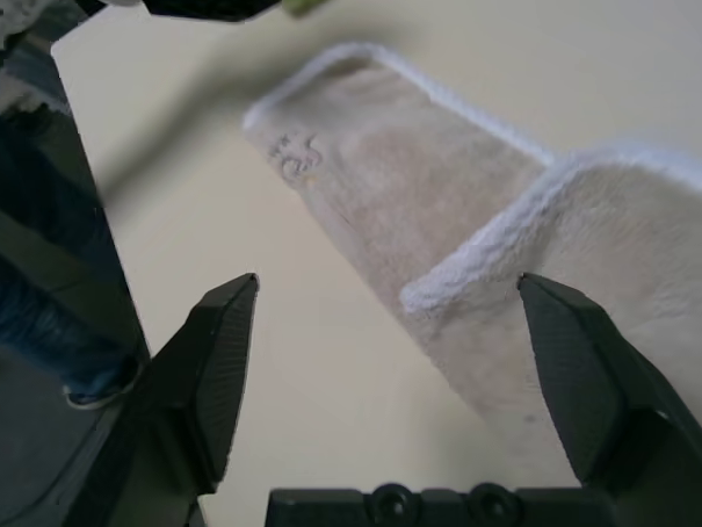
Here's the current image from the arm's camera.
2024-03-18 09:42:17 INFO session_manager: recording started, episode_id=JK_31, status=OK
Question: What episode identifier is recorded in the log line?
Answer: The recorded episode identifier is JK_31.

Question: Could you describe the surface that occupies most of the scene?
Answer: It is a plain, pale cream-coloured tabletop.

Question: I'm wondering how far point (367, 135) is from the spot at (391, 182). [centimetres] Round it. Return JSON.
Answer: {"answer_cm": 5}

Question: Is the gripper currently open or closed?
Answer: The gripper is open.

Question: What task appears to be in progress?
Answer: Handling or folding a cloth.

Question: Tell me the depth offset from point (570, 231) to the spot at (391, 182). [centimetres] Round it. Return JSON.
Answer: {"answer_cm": 6}

